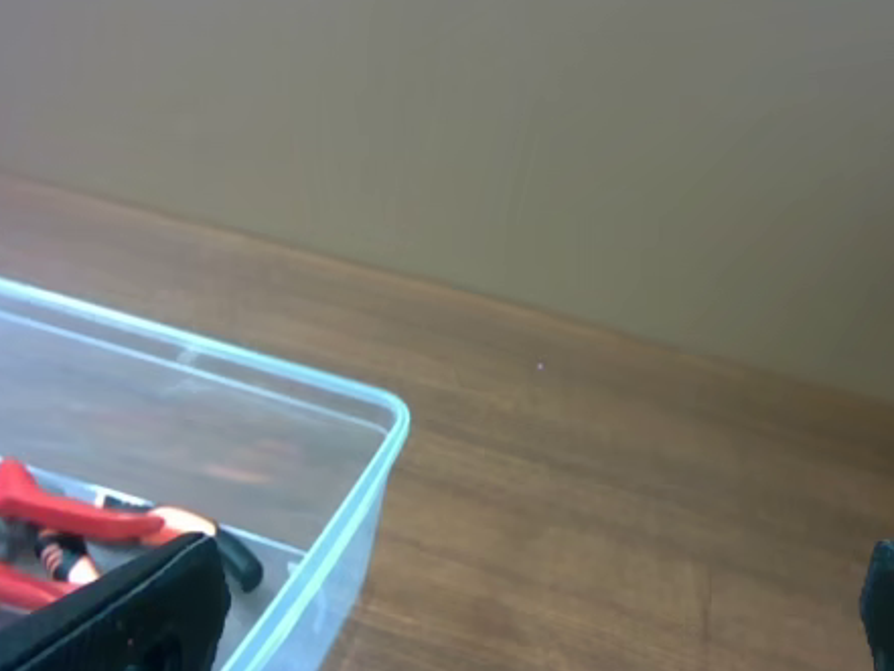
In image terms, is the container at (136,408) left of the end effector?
Yes
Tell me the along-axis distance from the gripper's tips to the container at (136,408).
About 26.3 cm
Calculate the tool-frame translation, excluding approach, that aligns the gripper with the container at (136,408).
Left 24.6 cm, down 13.5 cm
